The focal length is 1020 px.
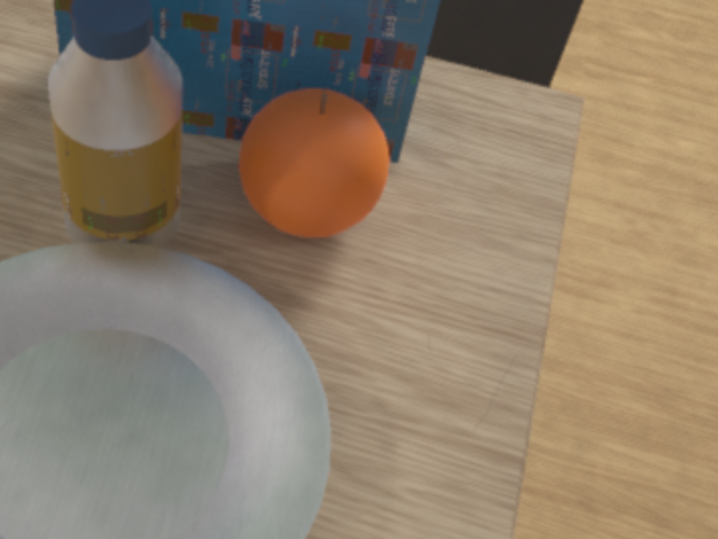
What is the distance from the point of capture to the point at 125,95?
390 millimetres

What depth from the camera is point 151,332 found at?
0.43m

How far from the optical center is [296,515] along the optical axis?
38.3 cm

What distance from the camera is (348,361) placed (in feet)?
1.46

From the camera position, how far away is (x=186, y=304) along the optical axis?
437 mm

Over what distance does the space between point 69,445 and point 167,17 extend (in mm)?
195

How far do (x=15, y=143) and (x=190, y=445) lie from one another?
189mm

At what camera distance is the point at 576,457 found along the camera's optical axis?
1498 millimetres

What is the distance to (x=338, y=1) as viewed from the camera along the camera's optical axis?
445 millimetres

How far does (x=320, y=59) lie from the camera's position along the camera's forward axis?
47.1 centimetres

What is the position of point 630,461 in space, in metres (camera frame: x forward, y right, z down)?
(1.508, 0.389, 0.276)

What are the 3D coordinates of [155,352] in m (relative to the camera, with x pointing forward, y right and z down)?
(0.428, -0.086, 0.035)
